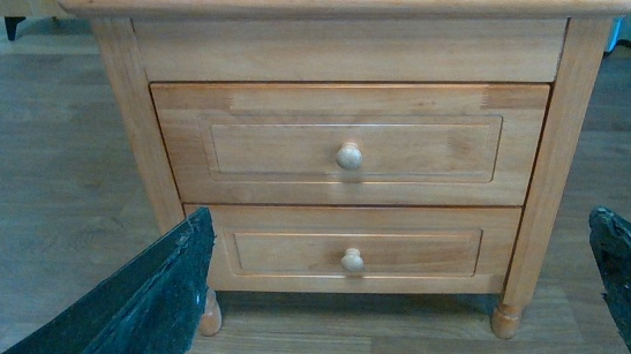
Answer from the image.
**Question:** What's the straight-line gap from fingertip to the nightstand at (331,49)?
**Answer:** Something like 31.8 centimeters.

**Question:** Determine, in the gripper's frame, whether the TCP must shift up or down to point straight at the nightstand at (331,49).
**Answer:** Move the gripper down.

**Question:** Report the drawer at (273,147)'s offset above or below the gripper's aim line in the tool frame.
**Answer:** It's 18.8 centimeters down in the gripper's frame.

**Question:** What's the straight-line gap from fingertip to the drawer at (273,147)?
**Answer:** Something like 37.2 centimeters.

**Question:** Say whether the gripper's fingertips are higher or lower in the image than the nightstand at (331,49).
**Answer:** The gripper's fingertips are lower in the image.

